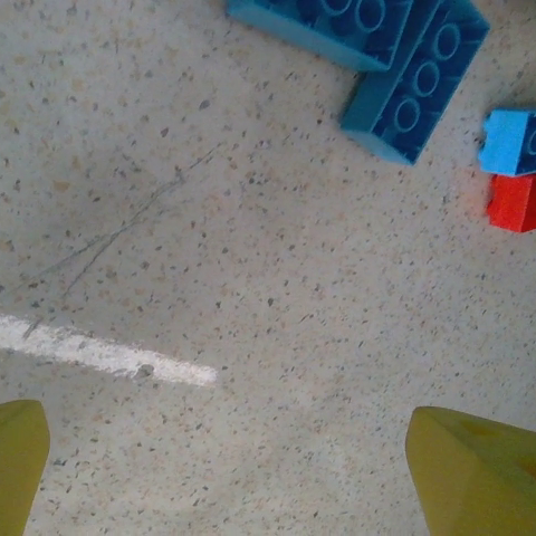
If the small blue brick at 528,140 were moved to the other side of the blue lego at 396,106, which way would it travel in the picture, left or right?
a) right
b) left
b
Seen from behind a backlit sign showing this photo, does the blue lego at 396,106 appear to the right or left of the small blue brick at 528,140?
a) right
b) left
a
